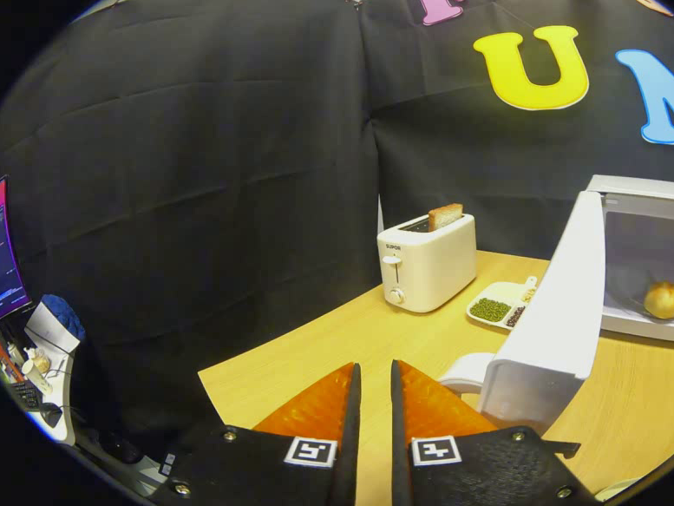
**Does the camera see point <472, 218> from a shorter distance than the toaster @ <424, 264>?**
no

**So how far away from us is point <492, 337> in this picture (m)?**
~0.376 meters

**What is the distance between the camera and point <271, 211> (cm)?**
~79.2 centimeters

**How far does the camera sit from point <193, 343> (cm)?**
~73.1 centimeters

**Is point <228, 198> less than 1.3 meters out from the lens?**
yes

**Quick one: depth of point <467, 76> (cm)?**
~59.2 centimeters

